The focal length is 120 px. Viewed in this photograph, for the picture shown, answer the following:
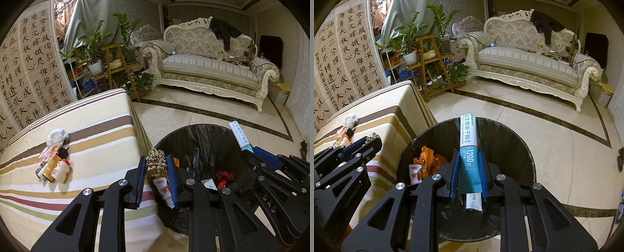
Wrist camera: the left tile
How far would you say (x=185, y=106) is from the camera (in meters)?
1.306

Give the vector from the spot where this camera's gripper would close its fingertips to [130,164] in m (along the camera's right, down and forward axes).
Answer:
(-0.035, 0.012, 0.026)

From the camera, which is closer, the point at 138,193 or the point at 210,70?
the point at 138,193

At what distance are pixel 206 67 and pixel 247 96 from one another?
0.628m

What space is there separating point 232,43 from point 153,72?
1.346m

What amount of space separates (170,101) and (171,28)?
140.4 centimetres

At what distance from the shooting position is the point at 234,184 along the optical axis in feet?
0.814

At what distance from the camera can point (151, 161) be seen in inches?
4.53

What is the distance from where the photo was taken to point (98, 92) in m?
1.353

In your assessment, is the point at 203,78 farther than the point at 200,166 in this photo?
Yes

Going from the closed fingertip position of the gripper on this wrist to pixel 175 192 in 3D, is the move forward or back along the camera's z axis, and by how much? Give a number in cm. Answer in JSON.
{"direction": "back", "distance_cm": 5.9}

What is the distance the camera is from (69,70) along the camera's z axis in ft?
2.926

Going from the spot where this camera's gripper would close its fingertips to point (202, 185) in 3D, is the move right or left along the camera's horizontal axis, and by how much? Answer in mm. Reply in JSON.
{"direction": "right", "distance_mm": 32}

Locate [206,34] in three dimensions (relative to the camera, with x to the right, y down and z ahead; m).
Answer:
(0.777, -1.472, 1.267)

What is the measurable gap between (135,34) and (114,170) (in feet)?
10.428

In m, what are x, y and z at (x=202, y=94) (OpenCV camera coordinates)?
(0.613, -0.474, 1.458)

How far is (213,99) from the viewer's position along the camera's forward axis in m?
1.367

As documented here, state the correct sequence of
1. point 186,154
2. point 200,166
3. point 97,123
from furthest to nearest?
point 186,154 > point 200,166 > point 97,123

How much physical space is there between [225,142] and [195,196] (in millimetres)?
270

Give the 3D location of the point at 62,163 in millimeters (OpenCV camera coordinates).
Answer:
(-149, 53, 138)

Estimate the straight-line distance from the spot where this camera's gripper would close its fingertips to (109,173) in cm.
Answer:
7.2

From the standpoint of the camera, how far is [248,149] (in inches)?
4.66

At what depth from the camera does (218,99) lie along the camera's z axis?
4.492 feet

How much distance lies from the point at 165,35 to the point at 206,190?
233.1 centimetres

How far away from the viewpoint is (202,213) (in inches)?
1.94

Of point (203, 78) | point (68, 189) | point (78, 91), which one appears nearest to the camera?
point (68, 189)
